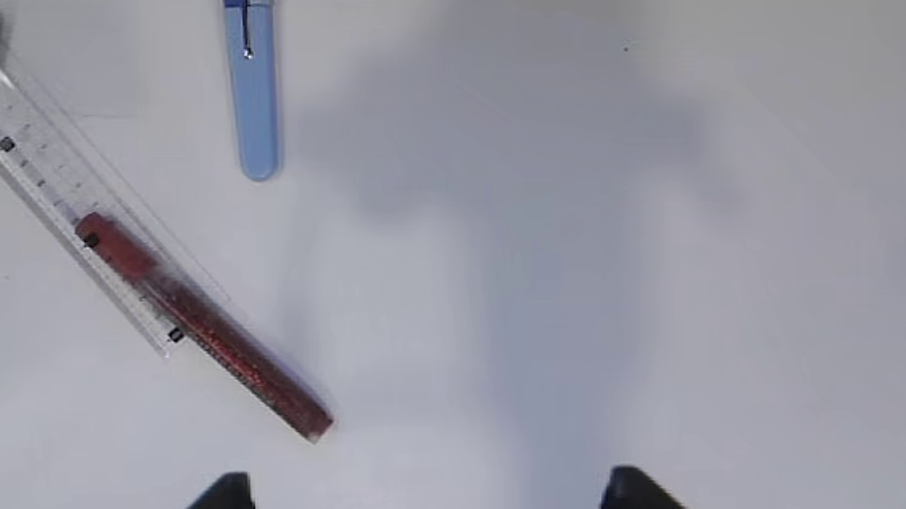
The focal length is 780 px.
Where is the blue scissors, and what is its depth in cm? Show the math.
Pixel: (251, 71)
Endpoints: (230, 78), (276, 76)
Size in the image = √((276 - 230)² + (78 - 76)²) = 46 px
Physical size ≈ 1.9 cm
Distance = focal length × physical size / size in the image = 780 × 1.9 / 46 = 32.2 cm
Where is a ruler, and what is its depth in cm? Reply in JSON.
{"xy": [48, 166], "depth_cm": 32.3}
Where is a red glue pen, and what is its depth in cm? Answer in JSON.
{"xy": [208, 327], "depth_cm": 32.1}
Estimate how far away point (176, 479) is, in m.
0.337
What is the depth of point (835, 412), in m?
0.333
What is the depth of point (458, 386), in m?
0.333
